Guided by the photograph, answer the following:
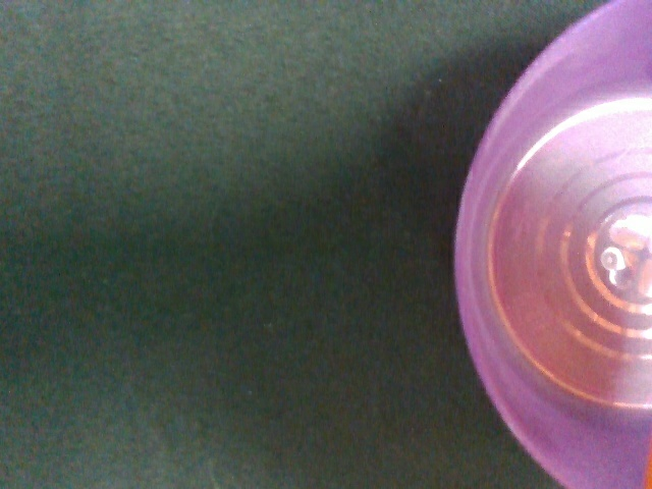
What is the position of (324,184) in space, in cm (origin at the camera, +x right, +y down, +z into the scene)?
(-0.1, -1.7, 17.4)

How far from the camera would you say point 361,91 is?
0.570 feet

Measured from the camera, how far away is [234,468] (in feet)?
0.573

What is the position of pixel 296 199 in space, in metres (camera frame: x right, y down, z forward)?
(-0.009, -0.013, 0.174)

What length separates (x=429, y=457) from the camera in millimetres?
174

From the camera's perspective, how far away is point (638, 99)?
0.171 meters

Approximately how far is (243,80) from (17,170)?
2.69 inches

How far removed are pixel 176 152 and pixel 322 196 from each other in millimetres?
43

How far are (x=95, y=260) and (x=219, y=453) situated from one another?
2.54 inches

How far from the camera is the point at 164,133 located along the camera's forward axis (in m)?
0.175

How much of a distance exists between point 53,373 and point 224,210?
6.6 cm

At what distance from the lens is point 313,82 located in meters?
0.174

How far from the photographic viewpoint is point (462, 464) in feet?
0.569

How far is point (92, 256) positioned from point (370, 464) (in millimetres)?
97

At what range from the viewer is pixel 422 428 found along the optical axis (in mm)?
174

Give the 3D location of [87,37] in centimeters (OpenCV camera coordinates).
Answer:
(-6.7, -5.8, 17.5)

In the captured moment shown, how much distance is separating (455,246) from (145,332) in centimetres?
9.0

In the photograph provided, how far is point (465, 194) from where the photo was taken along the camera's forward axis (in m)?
0.170
